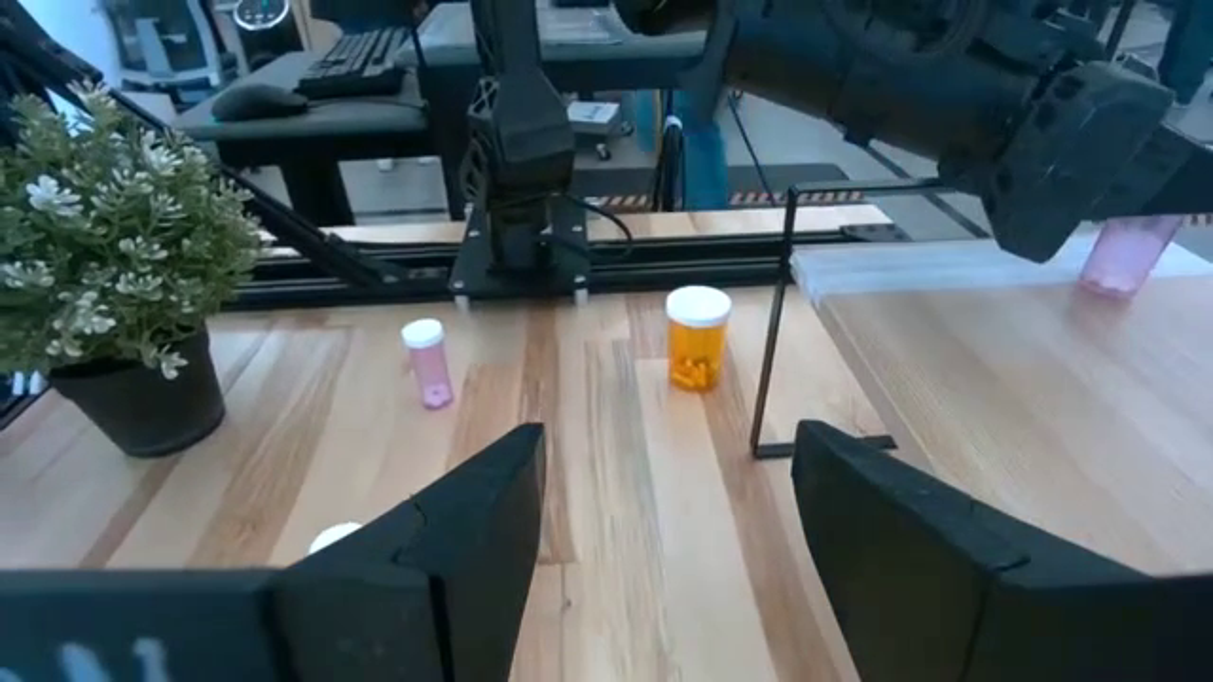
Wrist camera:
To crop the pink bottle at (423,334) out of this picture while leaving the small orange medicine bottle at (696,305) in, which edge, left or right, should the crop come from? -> left
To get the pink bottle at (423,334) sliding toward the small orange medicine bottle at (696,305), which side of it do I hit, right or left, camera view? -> left
